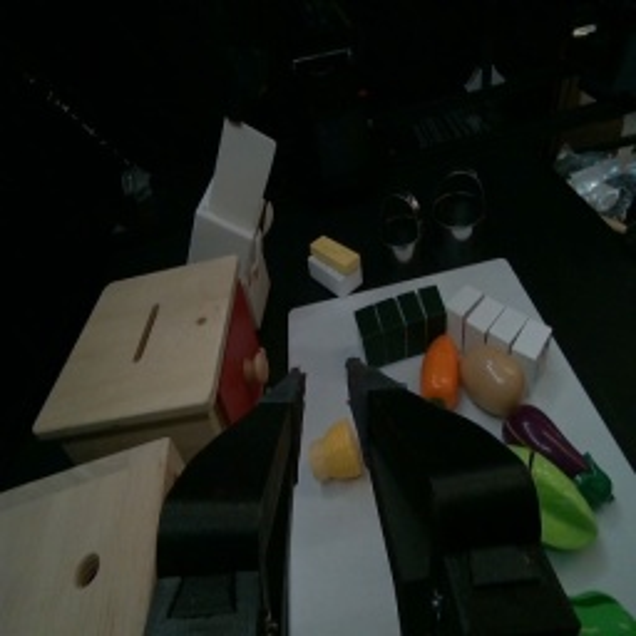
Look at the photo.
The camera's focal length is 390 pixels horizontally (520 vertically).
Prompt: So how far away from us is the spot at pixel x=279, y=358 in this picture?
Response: It's about 44.3 centimeters away.

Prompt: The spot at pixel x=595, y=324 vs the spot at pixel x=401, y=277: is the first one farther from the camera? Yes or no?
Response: No

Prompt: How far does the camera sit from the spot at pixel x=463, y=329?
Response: Roughly 36.9 centimeters.

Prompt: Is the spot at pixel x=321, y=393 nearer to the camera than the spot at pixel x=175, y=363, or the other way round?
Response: That would be the spot at pixel x=175, y=363.

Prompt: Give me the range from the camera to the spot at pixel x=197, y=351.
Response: Its depth is about 31.4 centimeters.

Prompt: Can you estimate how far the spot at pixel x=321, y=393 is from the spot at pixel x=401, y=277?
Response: About 16.1 centimeters.

